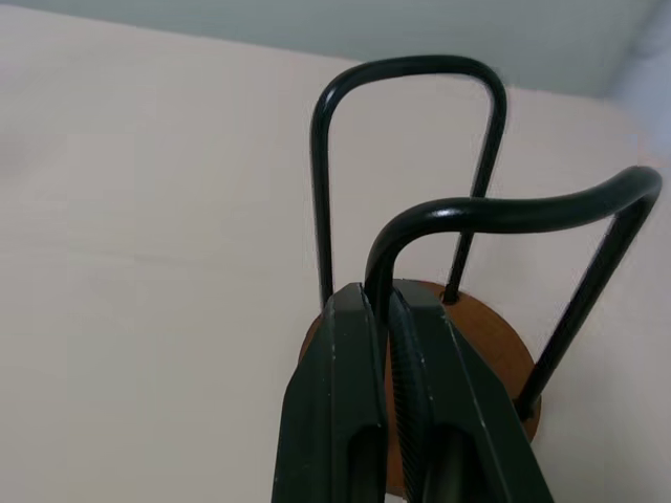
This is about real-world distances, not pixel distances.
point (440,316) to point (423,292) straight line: 1 centimetre
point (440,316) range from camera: 8 centimetres
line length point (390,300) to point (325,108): 6 centimetres
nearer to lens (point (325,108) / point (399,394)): point (399,394)
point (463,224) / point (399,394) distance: 3 centimetres
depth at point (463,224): 7 centimetres
